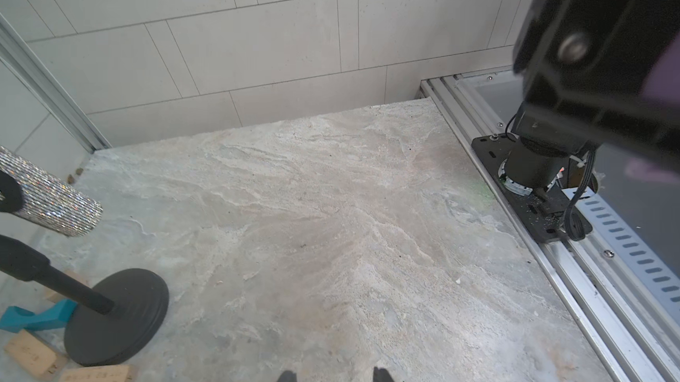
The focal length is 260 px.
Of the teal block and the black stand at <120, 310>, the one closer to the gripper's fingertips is the black stand.
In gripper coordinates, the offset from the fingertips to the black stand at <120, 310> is 0.26 m to the left, 0.13 m down and 0.18 m forward.
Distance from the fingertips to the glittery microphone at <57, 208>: 0.28 m.
